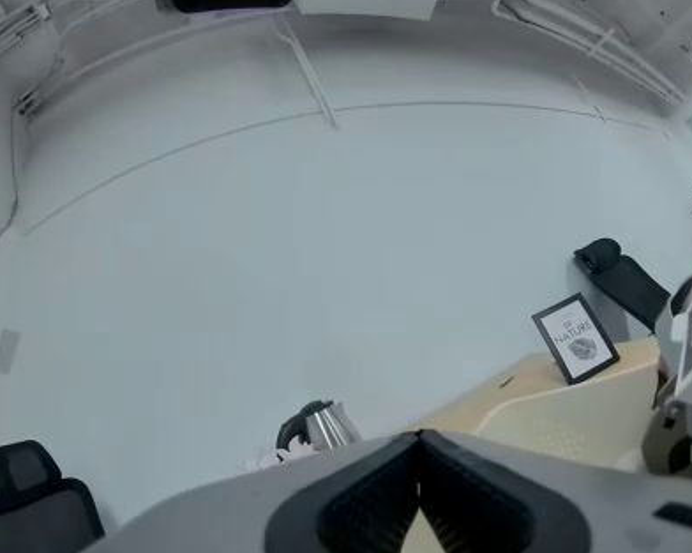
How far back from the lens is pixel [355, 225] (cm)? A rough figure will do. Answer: roughly 100 cm
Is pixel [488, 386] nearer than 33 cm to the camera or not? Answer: no
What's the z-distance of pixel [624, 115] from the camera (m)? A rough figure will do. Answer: roughly 1.47 m
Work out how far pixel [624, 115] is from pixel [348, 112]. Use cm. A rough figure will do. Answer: roughly 264 cm
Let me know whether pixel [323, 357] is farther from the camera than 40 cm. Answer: yes
